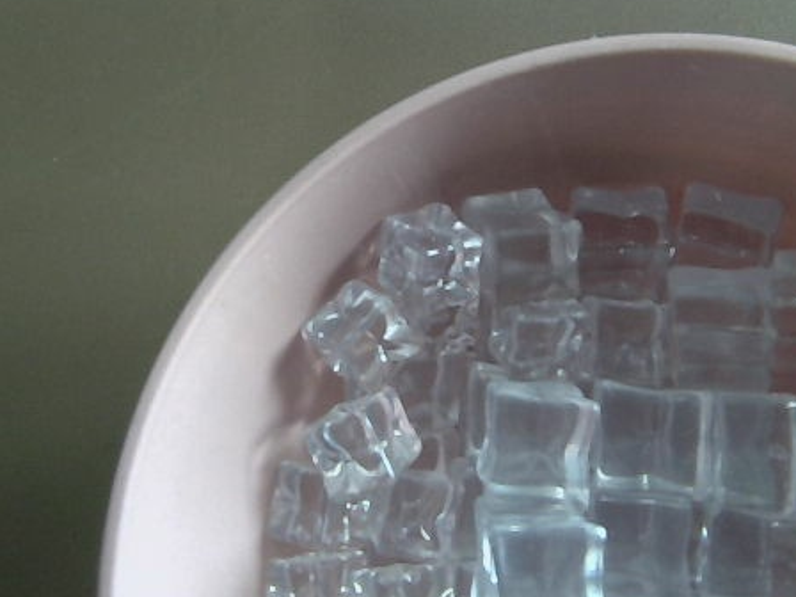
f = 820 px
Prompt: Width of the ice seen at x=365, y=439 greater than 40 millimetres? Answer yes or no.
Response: no

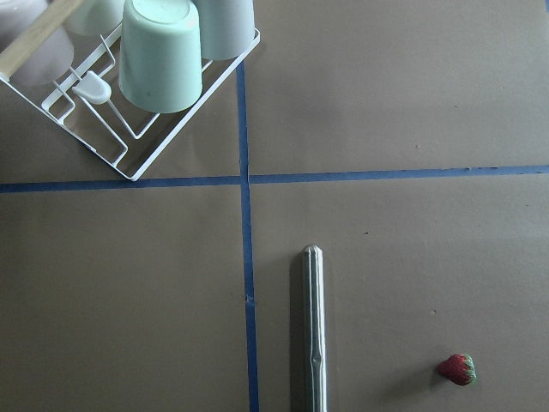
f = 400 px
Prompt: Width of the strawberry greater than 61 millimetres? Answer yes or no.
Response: no

